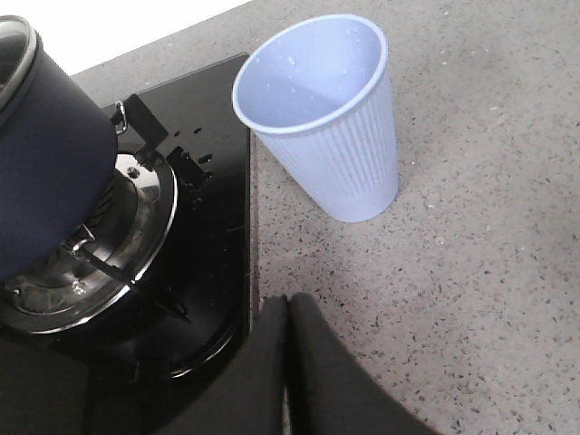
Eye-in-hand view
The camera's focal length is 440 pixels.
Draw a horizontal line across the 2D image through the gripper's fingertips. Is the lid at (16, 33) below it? No
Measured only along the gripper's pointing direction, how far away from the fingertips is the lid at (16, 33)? Approx. 21.7 cm
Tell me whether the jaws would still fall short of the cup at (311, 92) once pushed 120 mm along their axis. Yes
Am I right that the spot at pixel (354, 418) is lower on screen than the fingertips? Yes
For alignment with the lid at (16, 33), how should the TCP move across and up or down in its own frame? 17.8 cm left, then 7.5 cm up
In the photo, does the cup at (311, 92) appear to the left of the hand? No
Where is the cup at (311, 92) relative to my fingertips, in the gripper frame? 1.3 cm right, then 4.1 cm up, then 18.7 cm forward
